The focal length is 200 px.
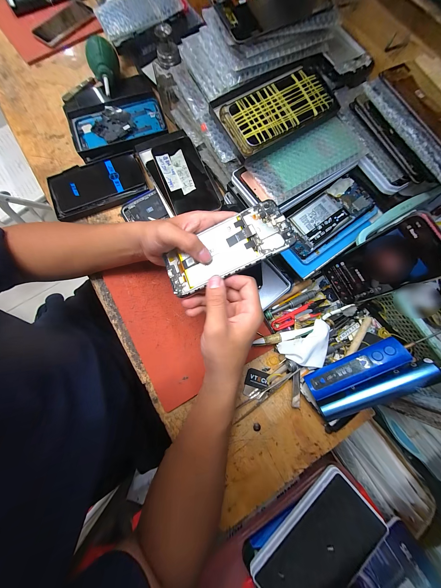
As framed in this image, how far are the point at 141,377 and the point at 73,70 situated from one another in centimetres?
66.3

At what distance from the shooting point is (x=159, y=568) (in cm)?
20.4

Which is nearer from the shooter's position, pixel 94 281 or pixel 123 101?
pixel 94 281

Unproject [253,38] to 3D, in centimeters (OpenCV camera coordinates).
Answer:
(4.1, -31.4, 24.4)

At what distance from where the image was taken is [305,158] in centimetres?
30.2

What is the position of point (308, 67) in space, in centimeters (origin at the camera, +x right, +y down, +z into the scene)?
(13.1, -33.7, 29.5)

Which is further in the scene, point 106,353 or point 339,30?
point 106,353

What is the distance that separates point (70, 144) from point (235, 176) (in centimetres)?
35.1

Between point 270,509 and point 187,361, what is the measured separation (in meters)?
0.261

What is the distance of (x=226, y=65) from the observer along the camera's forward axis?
26.4 centimetres

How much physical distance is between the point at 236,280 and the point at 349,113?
326 millimetres

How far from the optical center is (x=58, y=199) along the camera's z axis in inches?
13.82

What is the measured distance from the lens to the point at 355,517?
279 mm

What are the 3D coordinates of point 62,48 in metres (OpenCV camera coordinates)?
(-0.343, -0.534, 0.430)

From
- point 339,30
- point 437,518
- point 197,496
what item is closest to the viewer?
point 197,496

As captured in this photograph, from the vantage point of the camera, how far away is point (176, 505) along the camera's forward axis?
22.5 centimetres

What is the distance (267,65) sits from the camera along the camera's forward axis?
278 millimetres

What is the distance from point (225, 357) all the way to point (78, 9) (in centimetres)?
79.7

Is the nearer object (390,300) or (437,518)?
(390,300)

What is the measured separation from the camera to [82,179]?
0.363 metres

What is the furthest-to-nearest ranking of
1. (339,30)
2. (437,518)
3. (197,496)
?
(437,518), (339,30), (197,496)

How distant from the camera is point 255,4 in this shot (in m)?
0.243

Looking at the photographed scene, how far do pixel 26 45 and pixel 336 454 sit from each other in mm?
1071
